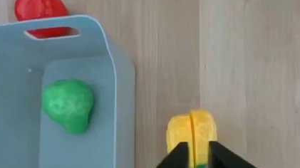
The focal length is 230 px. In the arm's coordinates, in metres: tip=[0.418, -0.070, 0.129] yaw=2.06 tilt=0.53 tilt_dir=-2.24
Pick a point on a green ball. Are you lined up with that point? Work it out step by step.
Green ball: at (68, 104)
Going straight down, the gripper lands at: (214, 144)
Offset right in the picture ≈ -0.138 m
Offset up in the picture ≈ 0.038 m
Picture right, in the arm's axes = (cos(yaw), sin(yaw)) = (cos(2.06), sin(2.06)) = (-0.470, 0.883)
Picture up, in the arm's axes = (-sin(yaw), cos(yaw)) = (-0.883, -0.470)
Move = offset right × picture right + offset up × picture up = -0.138 × (-0.470, 0.883) + 0.038 × (-0.883, -0.470) = (0.031, -0.140) m
New position = tip + move = (0.418, -0.070) + (0.031, -0.140) = (0.449, -0.210) m
Length of the move = √(0.031² + (-0.140)²) = 0.143 m
Lined up (within 0.02 m)? 0.143 ≥ 0.02, so no
